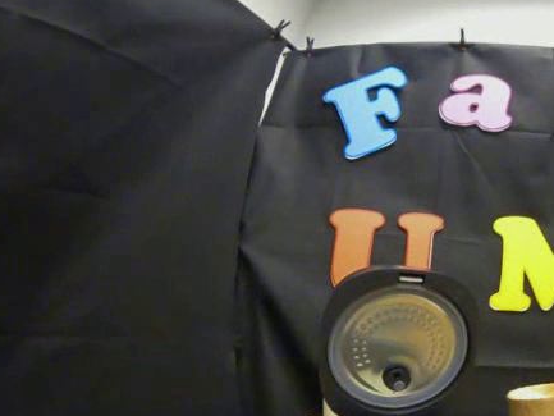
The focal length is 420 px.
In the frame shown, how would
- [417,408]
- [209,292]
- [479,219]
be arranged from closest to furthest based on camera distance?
[417,408] < [479,219] < [209,292]

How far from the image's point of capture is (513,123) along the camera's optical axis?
3.501 ft

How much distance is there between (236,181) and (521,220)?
87.1 centimetres

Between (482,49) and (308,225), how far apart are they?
2.883 ft

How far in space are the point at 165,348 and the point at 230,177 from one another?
1.944 feet

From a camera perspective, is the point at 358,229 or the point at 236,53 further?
the point at 236,53

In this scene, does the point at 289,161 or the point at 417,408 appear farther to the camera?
the point at 289,161

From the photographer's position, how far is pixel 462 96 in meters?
1.17

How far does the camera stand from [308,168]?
4.308 ft

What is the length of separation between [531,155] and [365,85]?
619mm

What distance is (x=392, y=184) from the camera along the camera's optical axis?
1178 millimetres

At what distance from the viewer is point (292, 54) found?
5.020 feet

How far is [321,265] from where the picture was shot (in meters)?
1.16

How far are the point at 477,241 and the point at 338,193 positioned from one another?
44.7 cm

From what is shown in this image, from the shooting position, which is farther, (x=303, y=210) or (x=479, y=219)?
(x=303, y=210)

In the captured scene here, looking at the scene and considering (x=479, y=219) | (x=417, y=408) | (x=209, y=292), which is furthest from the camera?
(x=209, y=292)

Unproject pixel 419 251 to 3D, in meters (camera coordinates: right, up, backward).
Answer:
(0.387, -0.134, -1.062)

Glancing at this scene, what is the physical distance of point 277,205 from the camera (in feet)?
4.24

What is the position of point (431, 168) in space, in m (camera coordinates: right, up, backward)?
(0.441, 0.139, -1.136)

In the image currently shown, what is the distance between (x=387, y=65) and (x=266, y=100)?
1.423 feet

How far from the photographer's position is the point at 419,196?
1.13 m

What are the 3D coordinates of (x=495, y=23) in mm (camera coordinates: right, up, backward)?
(758, 918, -1382)

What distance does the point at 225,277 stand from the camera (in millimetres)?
1230
